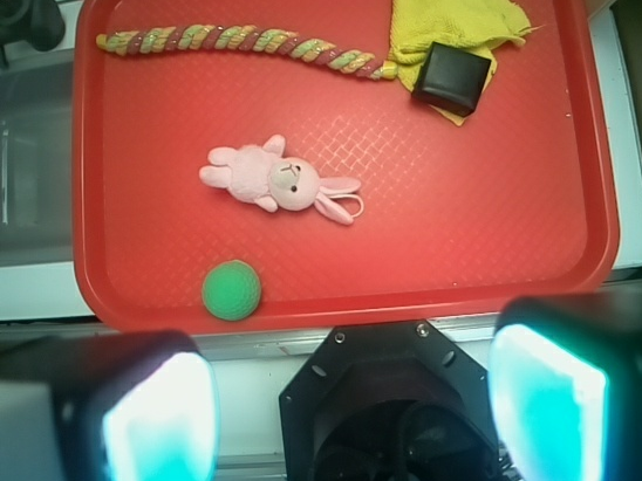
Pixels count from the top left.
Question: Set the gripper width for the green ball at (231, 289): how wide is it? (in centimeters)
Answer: 4.0

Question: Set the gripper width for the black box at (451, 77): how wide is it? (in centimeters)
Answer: 4.7

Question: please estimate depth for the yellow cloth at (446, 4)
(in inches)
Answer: 11.2

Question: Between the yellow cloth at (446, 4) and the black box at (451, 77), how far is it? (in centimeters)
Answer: 6.2

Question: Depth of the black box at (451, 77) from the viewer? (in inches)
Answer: 10.8

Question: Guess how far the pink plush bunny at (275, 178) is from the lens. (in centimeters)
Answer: 26.5

